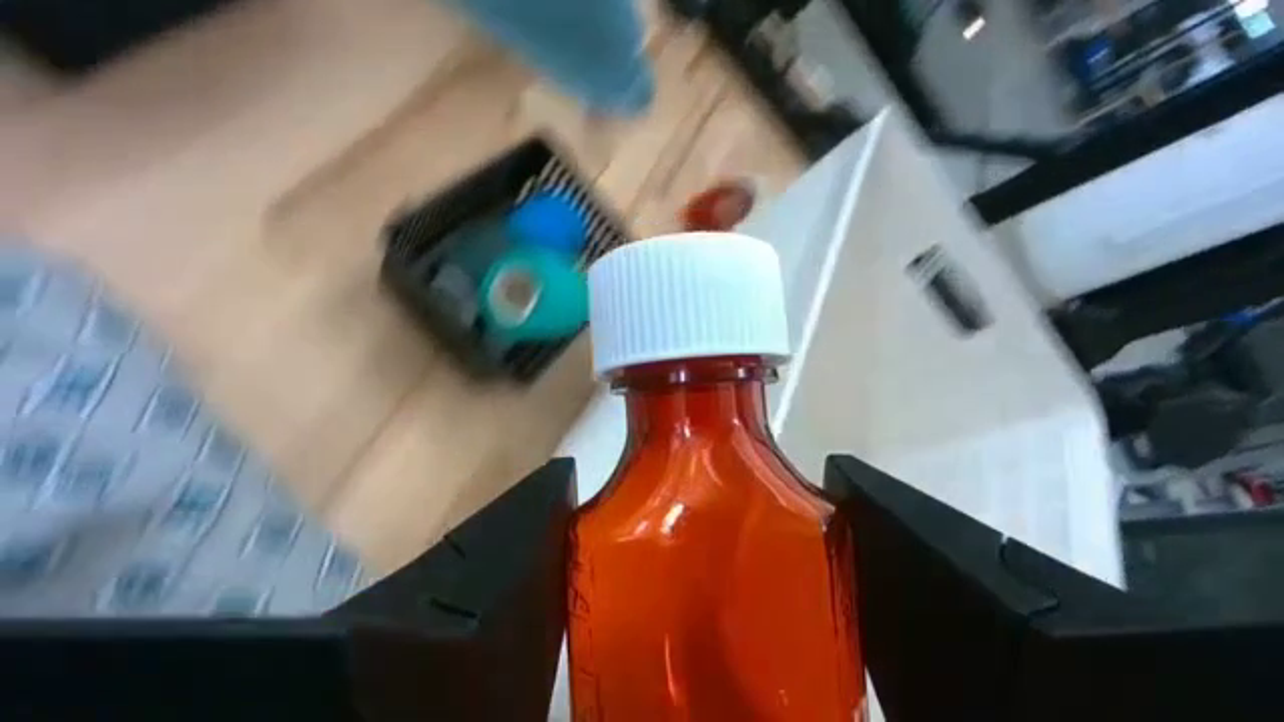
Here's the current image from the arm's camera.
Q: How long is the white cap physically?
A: 1.1in
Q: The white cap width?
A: 0.7in
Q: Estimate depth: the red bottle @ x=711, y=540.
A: 3.2in
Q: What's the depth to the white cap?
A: 3.5in
